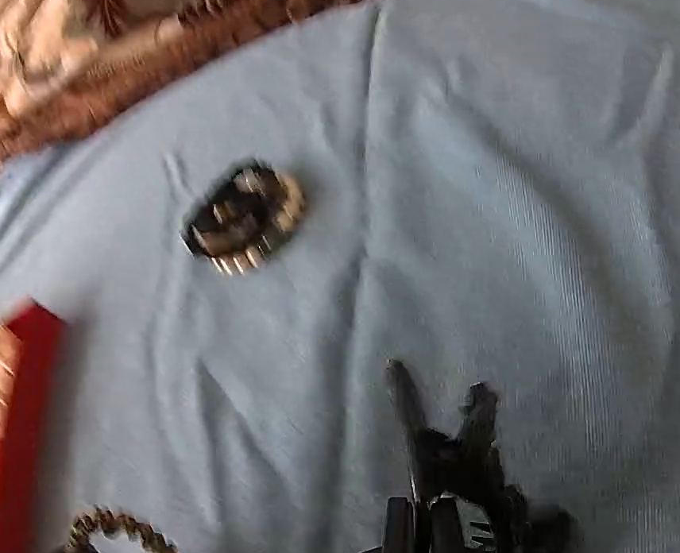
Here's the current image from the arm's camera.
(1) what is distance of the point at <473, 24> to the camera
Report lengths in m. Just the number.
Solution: 0.316
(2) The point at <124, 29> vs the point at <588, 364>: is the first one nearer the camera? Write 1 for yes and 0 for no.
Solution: 0
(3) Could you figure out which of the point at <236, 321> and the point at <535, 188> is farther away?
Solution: point at <236, 321>
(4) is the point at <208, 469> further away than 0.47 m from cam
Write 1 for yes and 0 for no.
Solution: 0
